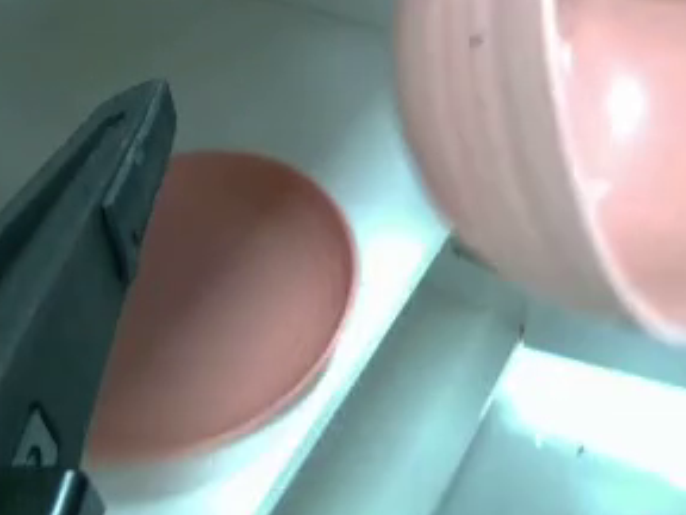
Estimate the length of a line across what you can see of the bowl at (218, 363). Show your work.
True size ~ 15.6 cm
Edges: (181, 484), (280, 163)
Size in the image = sqrt((280 - 181)**2 + (484 - 163)**2) = 336 px
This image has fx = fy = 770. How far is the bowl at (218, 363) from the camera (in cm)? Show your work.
Distance = focal length * true size / size in the image = 770 * 15.6 / 336 = 35.8 cm
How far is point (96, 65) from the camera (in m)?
0.496
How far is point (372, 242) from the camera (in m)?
0.402
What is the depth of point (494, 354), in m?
0.661
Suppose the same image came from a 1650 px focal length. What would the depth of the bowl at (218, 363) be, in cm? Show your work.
Distance = focal length * true size / size in the image = 1650 * 15.6 / 336 = 76.6 cm
